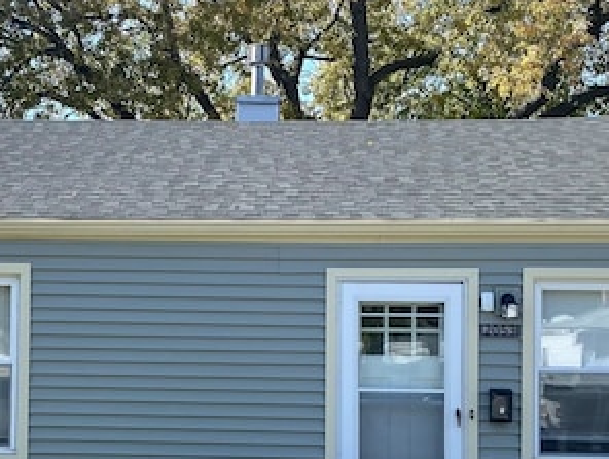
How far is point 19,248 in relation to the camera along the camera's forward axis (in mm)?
7970

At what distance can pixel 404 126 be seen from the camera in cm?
1057

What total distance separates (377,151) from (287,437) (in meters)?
2.81

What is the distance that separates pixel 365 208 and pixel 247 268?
3.07 feet

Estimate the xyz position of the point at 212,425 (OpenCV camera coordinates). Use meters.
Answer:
(-0.64, 1.37, 7.94)

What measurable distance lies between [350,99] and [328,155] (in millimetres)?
12836

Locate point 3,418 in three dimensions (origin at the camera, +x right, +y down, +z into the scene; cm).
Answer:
(-215, 135, 797)

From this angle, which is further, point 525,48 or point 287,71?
point 287,71

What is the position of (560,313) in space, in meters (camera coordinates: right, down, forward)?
(1.79, 0.59, 8.11)

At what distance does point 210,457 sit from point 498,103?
13942 mm

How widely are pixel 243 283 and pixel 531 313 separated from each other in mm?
2017

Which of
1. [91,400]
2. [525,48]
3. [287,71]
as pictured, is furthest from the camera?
[287,71]

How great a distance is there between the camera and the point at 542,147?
32.0 feet

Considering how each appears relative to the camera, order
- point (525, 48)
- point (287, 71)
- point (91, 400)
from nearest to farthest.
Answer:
1. point (91, 400)
2. point (525, 48)
3. point (287, 71)

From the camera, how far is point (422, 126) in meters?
10.6

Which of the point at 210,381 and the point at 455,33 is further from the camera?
the point at 455,33

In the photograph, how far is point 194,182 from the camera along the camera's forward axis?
871 cm

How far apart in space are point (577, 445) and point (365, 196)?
230 centimetres

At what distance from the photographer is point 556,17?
59.7 feet

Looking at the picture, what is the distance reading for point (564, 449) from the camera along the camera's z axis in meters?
8.05

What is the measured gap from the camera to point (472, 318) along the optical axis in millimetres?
8000

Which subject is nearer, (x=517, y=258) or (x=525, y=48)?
(x=517, y=258)

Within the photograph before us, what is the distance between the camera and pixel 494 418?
789 centimetres
